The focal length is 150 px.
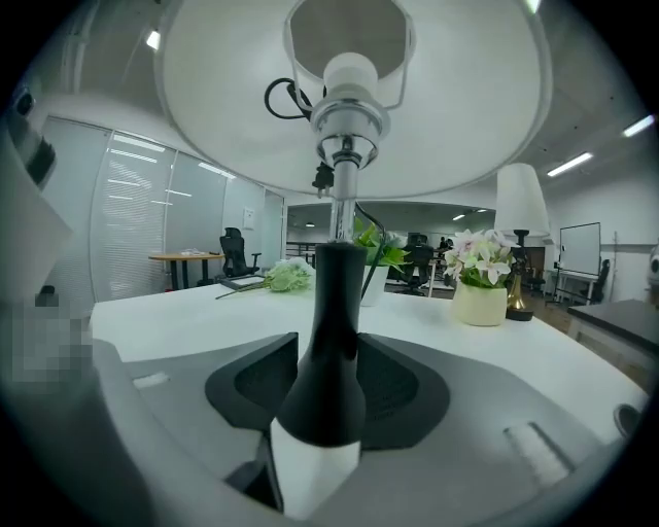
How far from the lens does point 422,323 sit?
251mm

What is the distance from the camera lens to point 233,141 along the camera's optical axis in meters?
0.102

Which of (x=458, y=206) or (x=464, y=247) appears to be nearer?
(x=464, y=247)

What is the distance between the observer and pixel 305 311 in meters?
0.293

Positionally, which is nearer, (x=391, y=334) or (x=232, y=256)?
(x=391, y=334)

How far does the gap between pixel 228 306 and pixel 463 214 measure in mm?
5315

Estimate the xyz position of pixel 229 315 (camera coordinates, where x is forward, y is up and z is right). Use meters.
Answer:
(0.236, -0.098, -0.172)

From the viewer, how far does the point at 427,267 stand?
2.333 metres

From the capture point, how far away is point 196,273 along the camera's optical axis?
2.065m

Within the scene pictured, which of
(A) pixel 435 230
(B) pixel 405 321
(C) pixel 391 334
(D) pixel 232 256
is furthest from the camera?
(A) pixel 435 230

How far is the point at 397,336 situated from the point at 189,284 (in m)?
2.872

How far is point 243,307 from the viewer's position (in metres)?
0.281

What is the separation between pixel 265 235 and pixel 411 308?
391.4 centimetres

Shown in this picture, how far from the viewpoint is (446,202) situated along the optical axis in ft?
9.817

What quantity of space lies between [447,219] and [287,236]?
185.12 inches

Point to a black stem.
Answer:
[337,339]

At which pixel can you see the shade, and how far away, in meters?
(350, 173), 0.082 meters

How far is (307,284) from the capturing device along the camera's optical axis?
17.18 inches

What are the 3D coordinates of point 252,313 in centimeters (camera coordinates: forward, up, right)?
(25.9, -9.8, -13.6)
